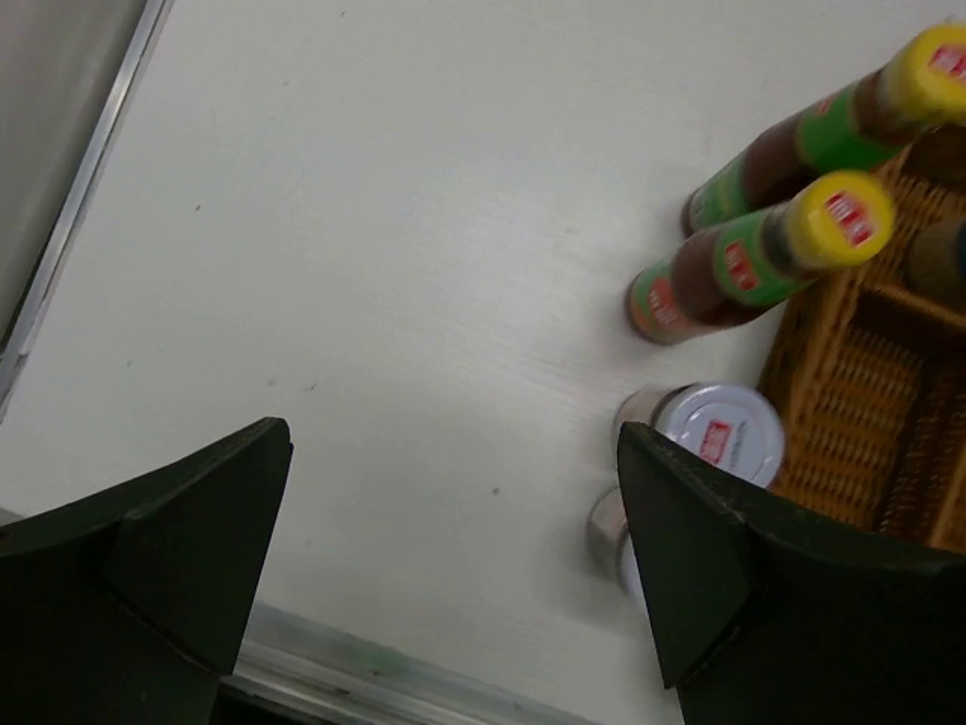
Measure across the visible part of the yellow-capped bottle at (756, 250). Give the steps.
Real span ≈ 3.9 cm
Opposite edges: (741, 216), (779, 301)
Apparent span = sqrt((779 - 741)^2 + (301 - 216)^2) = 93 px
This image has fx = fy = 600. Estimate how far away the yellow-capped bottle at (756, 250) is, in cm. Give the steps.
Distance from the camera = focal length * real span / apparent span = 600 * 3.9 / 93 = 25.2 cm
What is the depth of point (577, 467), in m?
0.380
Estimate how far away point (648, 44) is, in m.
0.398
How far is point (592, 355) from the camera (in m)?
0.385
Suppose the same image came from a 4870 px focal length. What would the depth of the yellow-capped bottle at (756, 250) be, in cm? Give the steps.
Distance from the camera = focal length * real span / apparent span = 4870 * 3.9 / 93 = 204.2 cm
